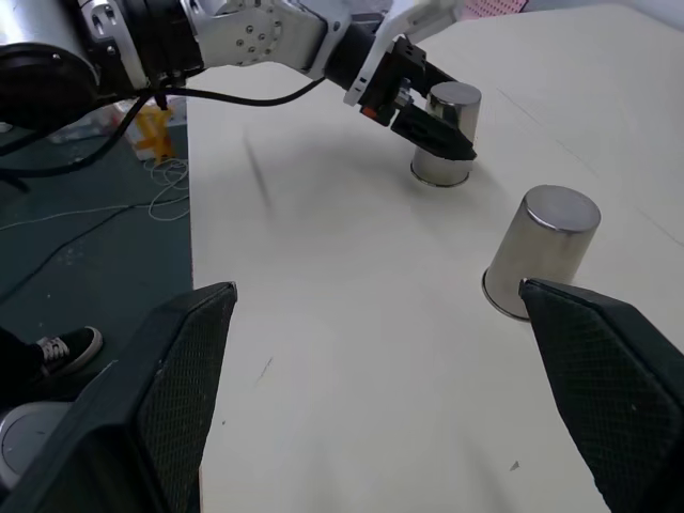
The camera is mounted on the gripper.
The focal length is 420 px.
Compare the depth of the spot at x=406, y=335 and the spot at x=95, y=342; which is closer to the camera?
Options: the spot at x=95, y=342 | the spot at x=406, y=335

the spot at x=406, y=335

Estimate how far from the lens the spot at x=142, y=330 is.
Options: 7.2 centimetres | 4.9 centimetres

7.2 centimetres

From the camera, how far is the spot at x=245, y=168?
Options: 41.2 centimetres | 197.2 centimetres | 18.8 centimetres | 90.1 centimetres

41.2 centimetres

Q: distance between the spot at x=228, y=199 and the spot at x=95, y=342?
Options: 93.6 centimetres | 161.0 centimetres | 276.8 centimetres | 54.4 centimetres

93.6 centimetres

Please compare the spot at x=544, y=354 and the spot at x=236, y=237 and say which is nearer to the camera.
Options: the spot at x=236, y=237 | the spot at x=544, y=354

the spot at x=544, y=354

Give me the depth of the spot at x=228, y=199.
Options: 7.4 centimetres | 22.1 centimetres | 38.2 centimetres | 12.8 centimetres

38.2 centimetres

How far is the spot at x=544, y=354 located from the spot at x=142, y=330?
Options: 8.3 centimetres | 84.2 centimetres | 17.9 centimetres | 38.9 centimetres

8.3 centimetres

